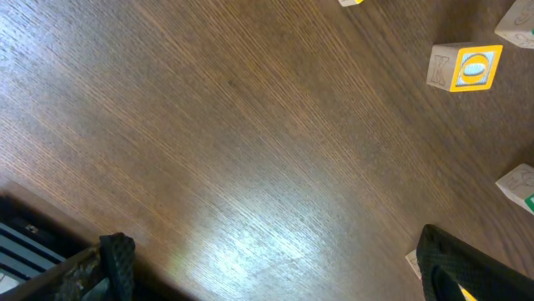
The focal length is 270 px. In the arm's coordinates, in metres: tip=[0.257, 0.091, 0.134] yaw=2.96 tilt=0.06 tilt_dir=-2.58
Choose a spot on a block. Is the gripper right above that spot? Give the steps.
Block: at (464, 62)
Spot straight below the gripper: (259, 120)
Gap right in the picture ≈ 0.142 m
Gap up in the picture ≈ 0.052 m
Picture right, in the arm's axes = (cos(yaw), sin(yaw)) = (cos(2.96), sin(2.96)) = (-0.984, 0.181)
Picture up, in the arm's axes = (-sin(yaw), cos(yaw)) = (-0.181, -0.984)
Move = gap right · picture right + gap up · picture up = 0.142 · (-0.984, 0.181) + 0.052 · (-0.181, -0.984) = (-0.149, -0.025) m
Target = tip + move = (0.257, 0.091) + (-0.149, -0.025) = (0.108, 0.066) m
Length of the move = √((-0.149)² + (-0.025)²) = 0.151 m
Lined up (within 0.02 m)? 0.151 ≥ 0.02, so no
